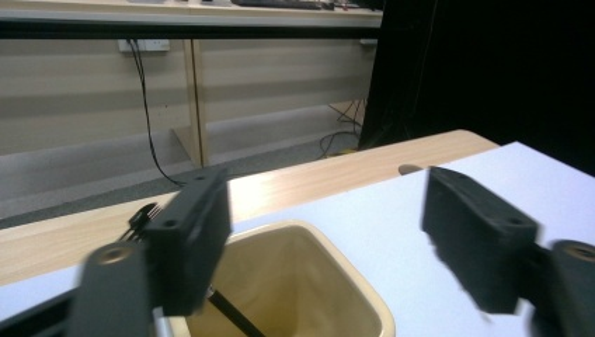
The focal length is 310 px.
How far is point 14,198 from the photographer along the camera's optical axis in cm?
122.6

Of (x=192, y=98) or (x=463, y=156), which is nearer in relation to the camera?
(x=463, y=156)

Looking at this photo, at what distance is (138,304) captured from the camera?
5.1 cm

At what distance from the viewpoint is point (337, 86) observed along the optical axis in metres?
1.763

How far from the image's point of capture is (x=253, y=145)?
178.0cm

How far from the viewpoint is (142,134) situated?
1.256 meters

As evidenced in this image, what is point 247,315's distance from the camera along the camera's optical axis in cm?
19.2

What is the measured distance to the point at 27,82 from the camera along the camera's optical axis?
37.99 inches

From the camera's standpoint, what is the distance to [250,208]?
1.194 ft

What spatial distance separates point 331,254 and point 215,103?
1.351 metres

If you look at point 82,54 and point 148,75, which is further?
point 148,75

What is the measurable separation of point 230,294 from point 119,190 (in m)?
1.431

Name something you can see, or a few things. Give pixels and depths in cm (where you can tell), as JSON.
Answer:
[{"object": "thin black stick", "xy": [229, 315]}, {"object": "cup", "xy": [302, 277], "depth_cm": 18.7}]

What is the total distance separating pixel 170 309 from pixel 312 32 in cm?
109.7

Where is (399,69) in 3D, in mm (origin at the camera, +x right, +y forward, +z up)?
(447, 1344, 438)

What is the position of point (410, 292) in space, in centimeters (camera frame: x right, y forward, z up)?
(9.9, 26.8, -11.0)

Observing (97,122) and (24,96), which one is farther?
(97,122)

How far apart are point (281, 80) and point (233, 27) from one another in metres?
0.652
